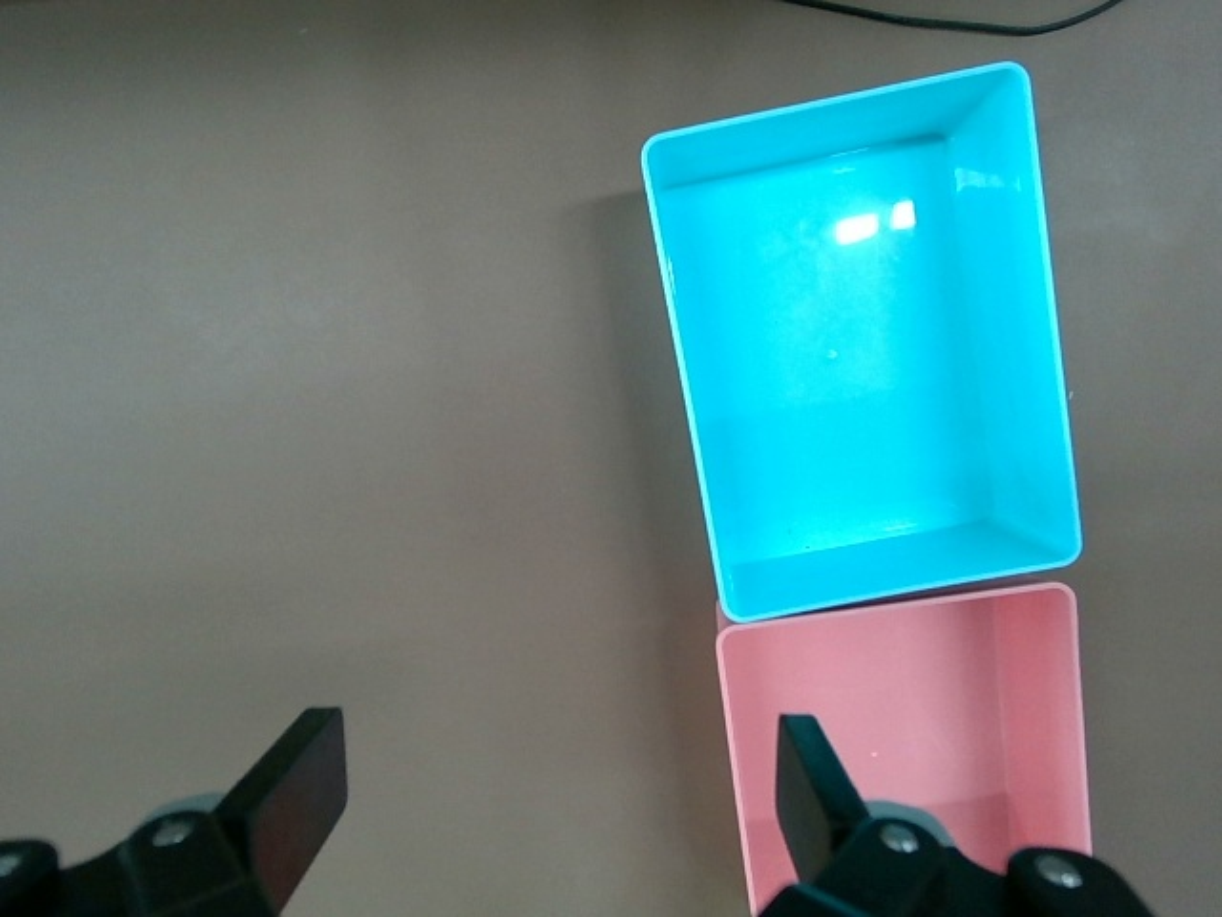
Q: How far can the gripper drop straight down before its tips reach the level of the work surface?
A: Around 16.6 inches
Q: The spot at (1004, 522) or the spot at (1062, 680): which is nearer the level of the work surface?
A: The spot at (1004, 522)
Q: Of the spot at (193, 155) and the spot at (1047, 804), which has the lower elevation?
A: The spot at (193, 155)
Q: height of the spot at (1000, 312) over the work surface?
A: Around 1.7 inches
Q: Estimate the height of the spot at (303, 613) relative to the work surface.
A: Around 0.0 inches
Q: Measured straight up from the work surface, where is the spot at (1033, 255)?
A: Around 3.5 inches
